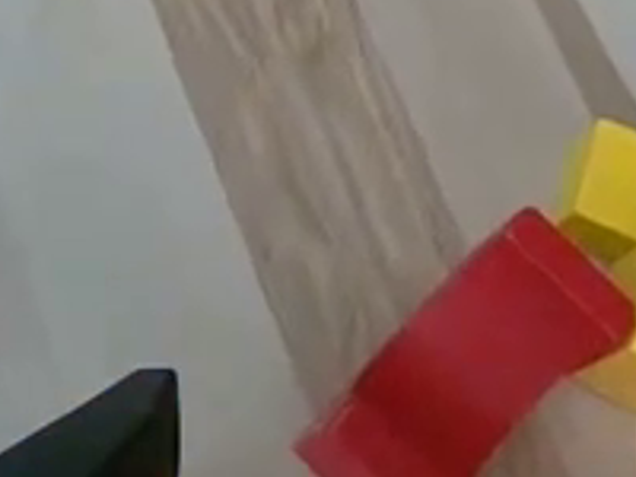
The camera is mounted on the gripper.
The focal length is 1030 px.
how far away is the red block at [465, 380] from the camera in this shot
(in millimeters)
203 millimeters, roughly.
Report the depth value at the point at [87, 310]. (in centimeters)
20.1 centimeters, roughly.
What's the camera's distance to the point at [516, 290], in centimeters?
Estimated at 19.9 centimeters.
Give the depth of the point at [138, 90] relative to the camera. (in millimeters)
It's 217 millimeters away.
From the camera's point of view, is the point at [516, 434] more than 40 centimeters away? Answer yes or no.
no
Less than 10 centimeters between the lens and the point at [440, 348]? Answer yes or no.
no
